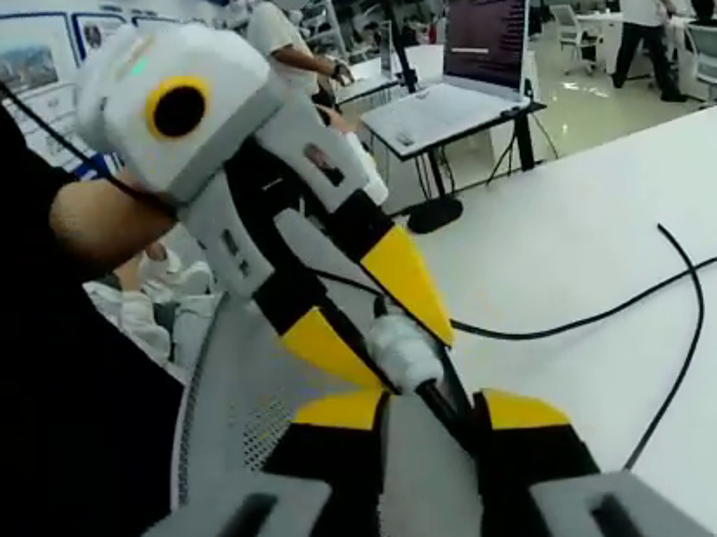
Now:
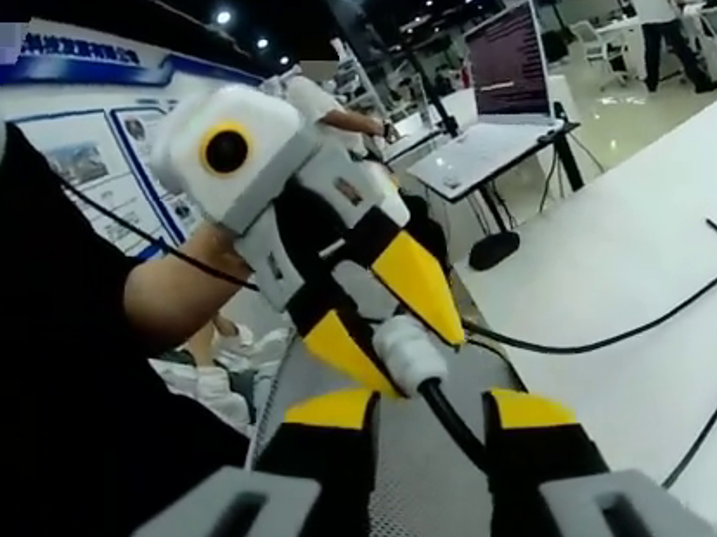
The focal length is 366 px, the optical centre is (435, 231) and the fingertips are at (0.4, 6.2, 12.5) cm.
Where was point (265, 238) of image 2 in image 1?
[217, 208]
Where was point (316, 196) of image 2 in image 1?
[278, 160]
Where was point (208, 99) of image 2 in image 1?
[165, 41]
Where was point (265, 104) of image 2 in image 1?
[231, 52]
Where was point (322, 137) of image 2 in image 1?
[288, 90]
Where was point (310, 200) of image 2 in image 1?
[271, 163]
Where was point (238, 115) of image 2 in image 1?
[198, 66]
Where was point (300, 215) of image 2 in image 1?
[258, 180]
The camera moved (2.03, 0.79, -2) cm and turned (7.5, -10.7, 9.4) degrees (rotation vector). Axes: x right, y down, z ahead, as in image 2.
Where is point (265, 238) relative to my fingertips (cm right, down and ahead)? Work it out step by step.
In image 1: (217, 208)
Lens distortion: too large to triangulate
Estimated depth ≈ 18.4 cm
Right of the camera ≈ -9.2 cm
Down from the camera ≈ 0.4 cm
From the fingertips = (right, down, depth) − fingertips = (-9.2, 0.4, 18.4) − (0.4, 6.2, 12.5) = (-9.6, -5.8, 5.9) cm
Would the fingertips close on that exact spot? no
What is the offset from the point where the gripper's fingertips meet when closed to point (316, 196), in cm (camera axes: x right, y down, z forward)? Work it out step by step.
In image 1: (278, 160)
Lens distortion: too large to triangulate
Estimated depth ≈ 18.5 cm
Right of the camera ≈ -6.3 cm
Down from the camera ≈ -1.8 cm
From the fingertips = (right, down, depth) − fingertips = (-6.3, -1.8, 18.5) − (0.4, 6.2, 12.5) = (-6.7, -8.0, 6.0) cm
Would the fingertips close on that exact spot? no
